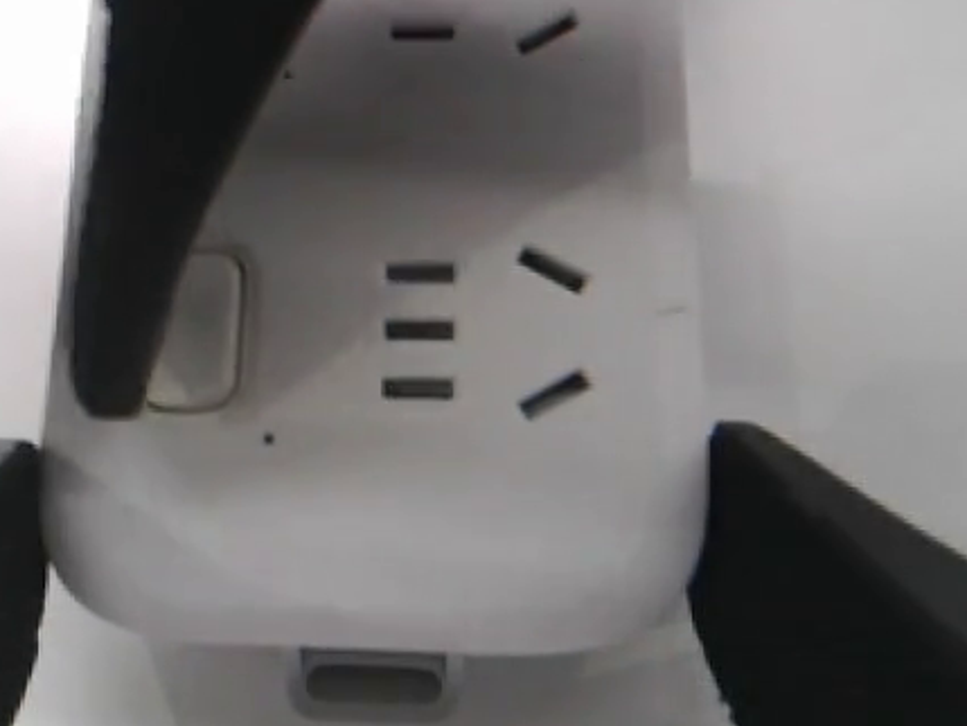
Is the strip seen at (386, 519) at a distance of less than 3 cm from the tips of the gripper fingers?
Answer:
yes
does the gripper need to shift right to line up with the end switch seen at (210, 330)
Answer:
no
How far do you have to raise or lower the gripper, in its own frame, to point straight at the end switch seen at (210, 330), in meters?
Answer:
up 0.024 m
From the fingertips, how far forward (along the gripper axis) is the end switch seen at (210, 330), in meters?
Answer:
0.006 m
